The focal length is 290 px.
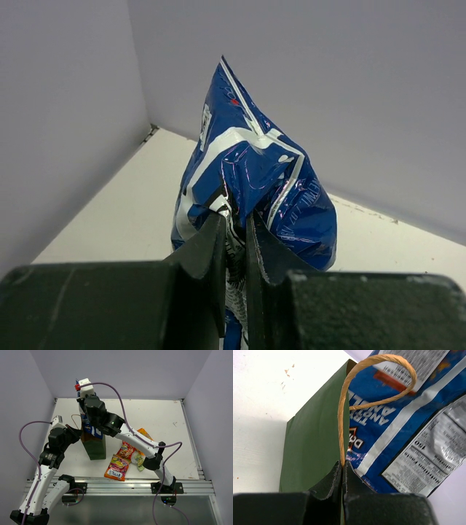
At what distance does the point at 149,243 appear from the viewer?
23.33 inches

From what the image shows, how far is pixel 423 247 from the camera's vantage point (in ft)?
2.119

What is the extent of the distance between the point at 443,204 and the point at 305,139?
336 mm

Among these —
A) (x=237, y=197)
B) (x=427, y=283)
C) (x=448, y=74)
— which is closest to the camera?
(x=427, y=283)

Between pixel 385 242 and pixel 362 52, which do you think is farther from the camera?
pixel 385 242

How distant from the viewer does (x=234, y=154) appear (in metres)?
0.140

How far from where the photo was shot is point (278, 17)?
19.27 inches

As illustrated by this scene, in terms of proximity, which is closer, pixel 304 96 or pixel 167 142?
pixel 304 96

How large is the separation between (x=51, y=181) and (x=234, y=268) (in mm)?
581

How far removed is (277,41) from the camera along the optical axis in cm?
51.9

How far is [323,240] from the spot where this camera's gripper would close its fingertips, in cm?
5.0

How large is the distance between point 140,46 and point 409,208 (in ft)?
2.387

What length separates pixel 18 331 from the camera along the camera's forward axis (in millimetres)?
30

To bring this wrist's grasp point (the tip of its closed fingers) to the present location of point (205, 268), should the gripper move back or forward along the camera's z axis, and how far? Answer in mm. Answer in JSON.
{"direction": "back", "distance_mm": 78}

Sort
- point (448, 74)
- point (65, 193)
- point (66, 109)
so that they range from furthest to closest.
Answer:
point (65, 193) → point (66, 109) → point (448, 74)

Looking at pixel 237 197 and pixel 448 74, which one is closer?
pixel 237 197

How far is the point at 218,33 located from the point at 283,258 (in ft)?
1.847

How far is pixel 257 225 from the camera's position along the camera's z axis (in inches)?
4.48

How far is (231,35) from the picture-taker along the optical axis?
545 millimetres

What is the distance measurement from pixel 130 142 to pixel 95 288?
2.636 feet

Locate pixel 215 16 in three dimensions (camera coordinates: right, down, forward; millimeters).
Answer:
(-44, -304, 531)

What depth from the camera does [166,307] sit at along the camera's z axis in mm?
32

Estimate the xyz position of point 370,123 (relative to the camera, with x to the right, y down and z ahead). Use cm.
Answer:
(25.9, -11.0, 55.9)

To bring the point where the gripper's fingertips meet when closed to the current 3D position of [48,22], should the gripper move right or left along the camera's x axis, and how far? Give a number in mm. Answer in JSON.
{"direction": "left", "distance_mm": 301}

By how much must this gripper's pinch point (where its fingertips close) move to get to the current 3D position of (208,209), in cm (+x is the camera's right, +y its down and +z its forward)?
(-1.3, -0.3, -1.1)

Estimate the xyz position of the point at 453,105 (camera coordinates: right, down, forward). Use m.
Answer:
(0.361, -0.125, 0.477)

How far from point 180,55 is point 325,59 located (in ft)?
1.012
